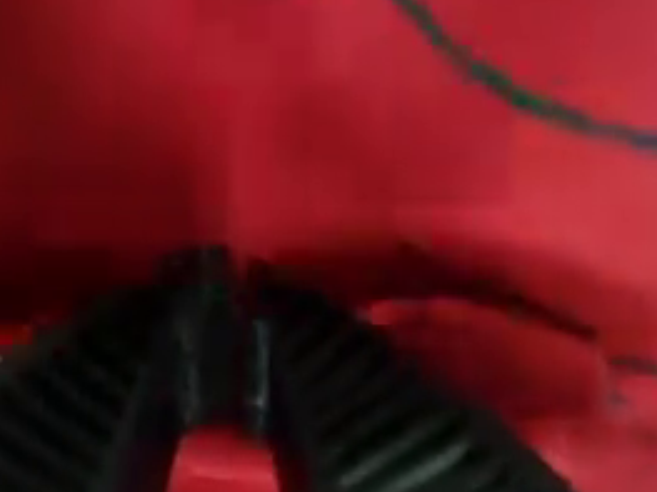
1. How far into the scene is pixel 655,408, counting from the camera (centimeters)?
It's about 15.2 centimeters away.
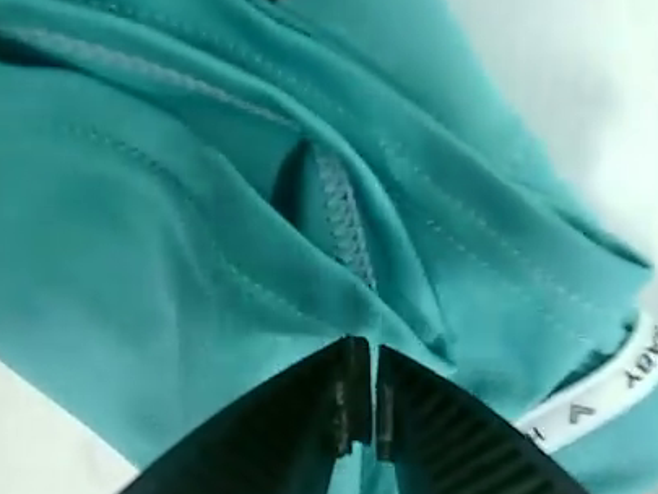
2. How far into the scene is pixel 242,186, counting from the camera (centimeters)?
It's about 12.8 centimeters away.
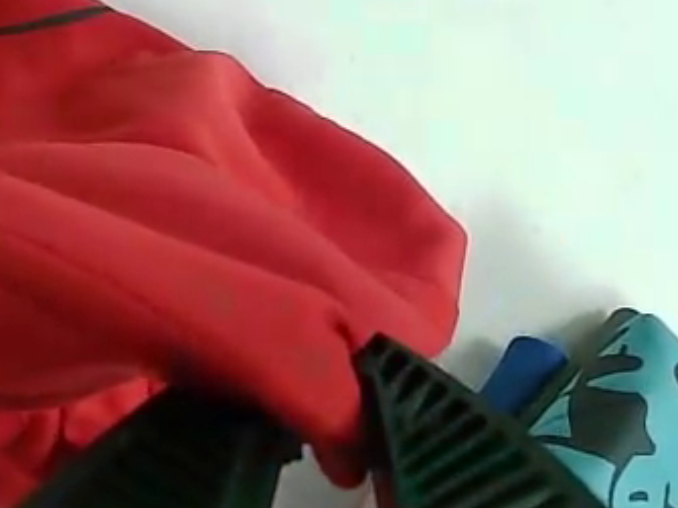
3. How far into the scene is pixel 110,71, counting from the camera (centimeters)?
It's about 21.4 centimeters away.
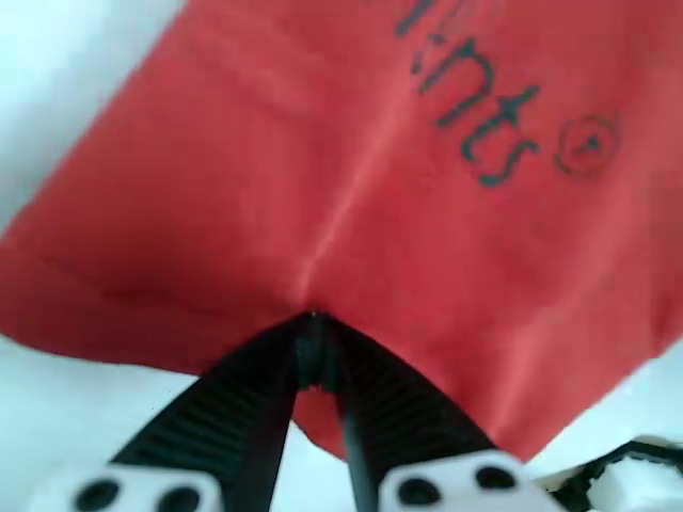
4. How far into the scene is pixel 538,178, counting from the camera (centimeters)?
It's about 12.1 centimeters away.
